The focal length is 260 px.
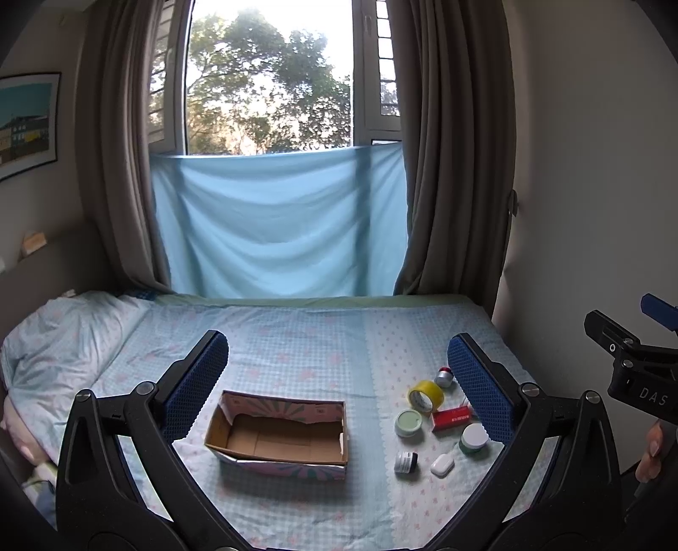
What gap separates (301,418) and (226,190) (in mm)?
1008

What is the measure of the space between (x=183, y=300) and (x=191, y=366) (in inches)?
47.06

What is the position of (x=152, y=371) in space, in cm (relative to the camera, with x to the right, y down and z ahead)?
(-64.3, 38.6, 67.1)

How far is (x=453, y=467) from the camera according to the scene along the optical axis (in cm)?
42.5

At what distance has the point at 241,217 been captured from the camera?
46.10 inches

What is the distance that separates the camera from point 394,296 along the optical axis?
3.606 ft

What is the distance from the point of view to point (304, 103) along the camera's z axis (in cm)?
101.5

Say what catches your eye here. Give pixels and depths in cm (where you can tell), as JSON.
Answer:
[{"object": "white-lidded green jar", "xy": [473, 439], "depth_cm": 44.8}, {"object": "small black jar", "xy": [406, 462], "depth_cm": 43.0}, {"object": "red box", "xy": [451, 418], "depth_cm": 52.6}, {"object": "red-capped silver jar", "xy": [444, 375], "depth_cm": 65.3}, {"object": "pale green jar", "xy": [408, 423], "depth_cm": 53.5}, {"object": "pillow", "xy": [55, 339]}]

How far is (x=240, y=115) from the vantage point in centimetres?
102.3

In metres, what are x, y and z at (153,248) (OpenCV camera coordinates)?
(-0.938, -0.059, 1.077)

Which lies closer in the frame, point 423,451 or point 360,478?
point 360,478

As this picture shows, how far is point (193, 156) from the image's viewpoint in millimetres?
1042

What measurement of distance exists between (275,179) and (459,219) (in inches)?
31.80

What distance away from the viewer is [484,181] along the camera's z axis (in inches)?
35.97

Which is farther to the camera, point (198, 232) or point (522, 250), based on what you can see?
point (198, 232)

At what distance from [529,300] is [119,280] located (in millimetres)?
1932

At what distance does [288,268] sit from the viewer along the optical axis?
1280mm

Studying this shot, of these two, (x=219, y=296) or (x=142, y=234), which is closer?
(x=142, y=234)
